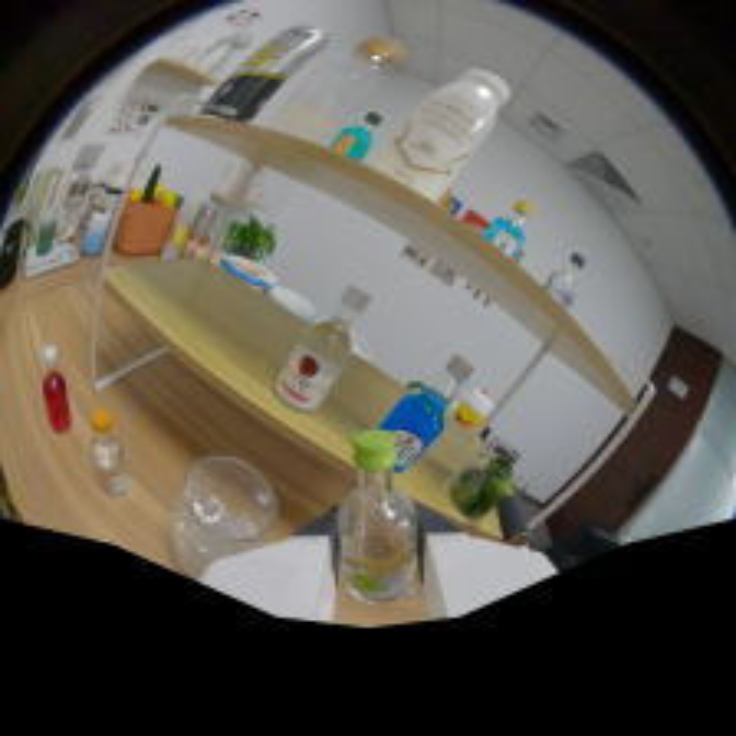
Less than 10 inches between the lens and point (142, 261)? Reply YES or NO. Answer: NO
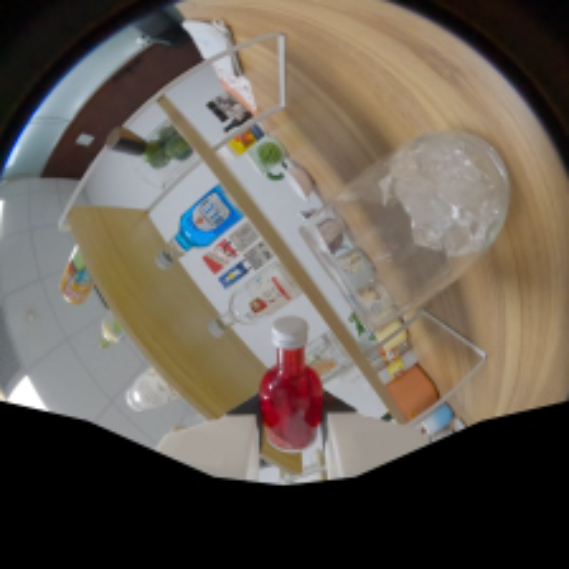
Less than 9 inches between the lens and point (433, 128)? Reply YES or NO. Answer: YES
